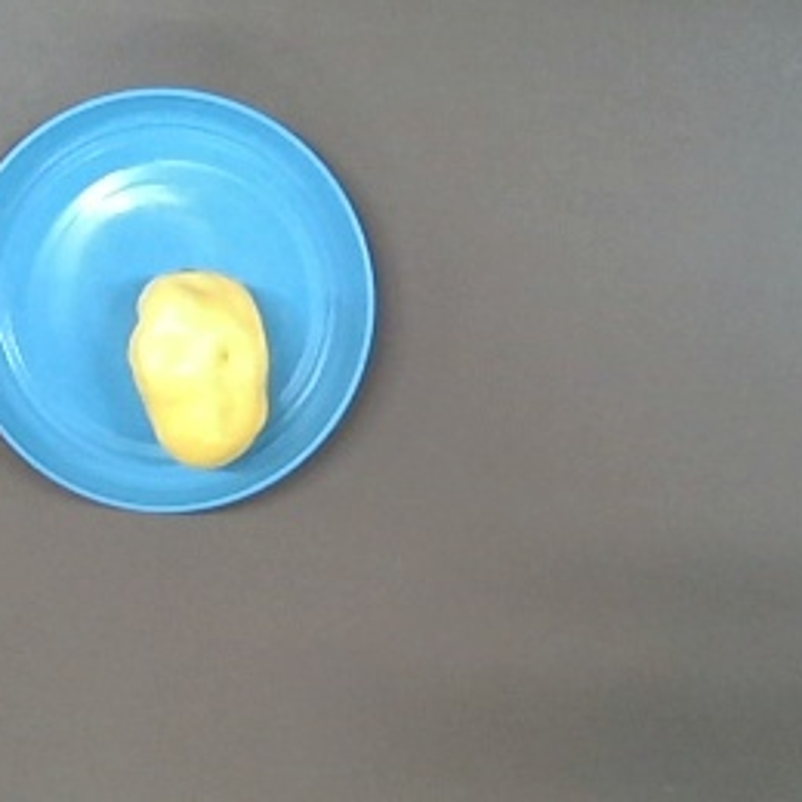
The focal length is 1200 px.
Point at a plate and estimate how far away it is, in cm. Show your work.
Pixel: (134, 186)
Endpoints: (163, 90), (163, 510)
Size in pixels = 510 - 90 = 420 px
Real size: about 19.9 cm
Depth = focal length * real size / size in pixels = 1200 * 19.9 / 420 = 56.9 cm
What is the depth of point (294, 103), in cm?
57.4
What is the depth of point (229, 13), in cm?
56.8
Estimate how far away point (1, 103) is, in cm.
57.6
